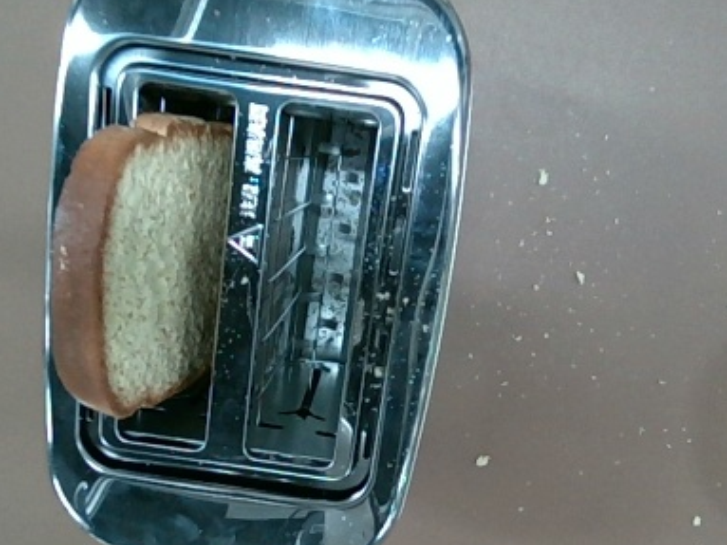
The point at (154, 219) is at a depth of 26 cm.
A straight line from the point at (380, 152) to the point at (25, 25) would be 29 cm long.
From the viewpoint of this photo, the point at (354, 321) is 28 cm away.
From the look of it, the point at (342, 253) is 28 cm from the camera.
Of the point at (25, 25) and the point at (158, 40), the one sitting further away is the point at (25, 25).
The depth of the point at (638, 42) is 43 cm.
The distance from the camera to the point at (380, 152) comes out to 27 cm.
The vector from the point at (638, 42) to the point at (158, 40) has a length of 29 cm.
